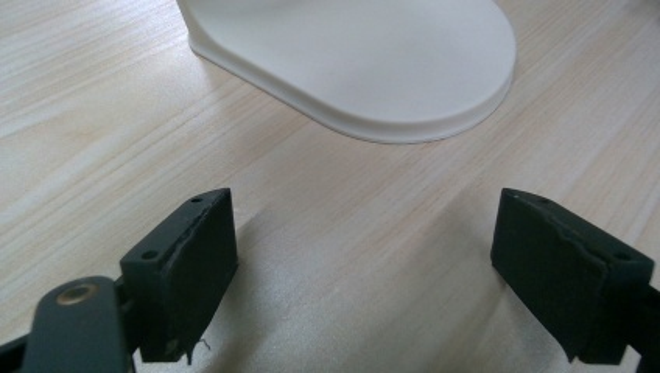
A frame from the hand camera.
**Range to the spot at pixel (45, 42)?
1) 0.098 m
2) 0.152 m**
2

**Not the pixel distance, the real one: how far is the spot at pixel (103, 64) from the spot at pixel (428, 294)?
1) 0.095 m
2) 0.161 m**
2

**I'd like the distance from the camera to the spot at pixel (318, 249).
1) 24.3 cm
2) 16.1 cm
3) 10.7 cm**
3

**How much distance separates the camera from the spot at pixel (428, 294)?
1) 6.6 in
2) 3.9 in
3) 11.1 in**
2

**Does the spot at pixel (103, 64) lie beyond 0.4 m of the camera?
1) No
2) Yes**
1

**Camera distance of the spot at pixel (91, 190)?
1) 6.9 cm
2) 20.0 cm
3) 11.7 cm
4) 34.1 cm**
3

